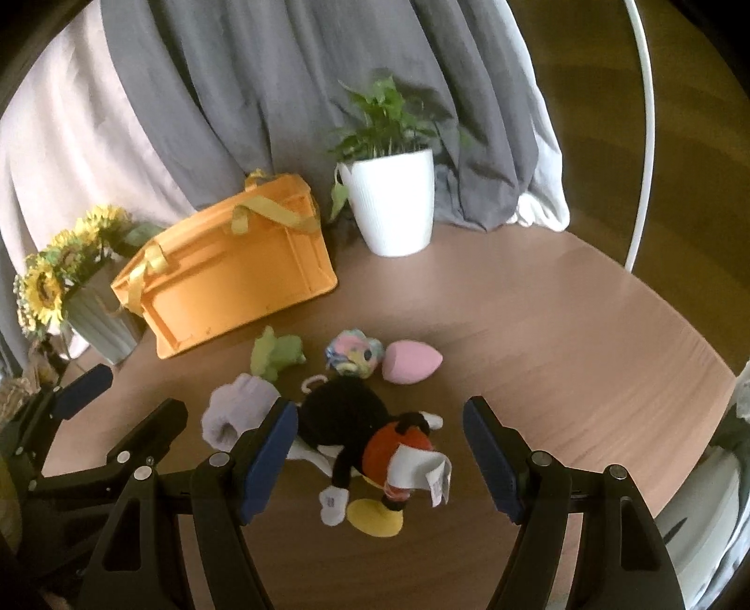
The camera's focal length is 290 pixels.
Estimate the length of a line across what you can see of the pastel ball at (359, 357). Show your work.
Real span ≈ 4.8 cm
Edges: (330, 342), (377, 367)
Apparent span = √((377 − 330)² + (367 − 342)²) = 53 px
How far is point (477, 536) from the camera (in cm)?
14.5
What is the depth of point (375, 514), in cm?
14.9
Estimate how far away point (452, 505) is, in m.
0.166
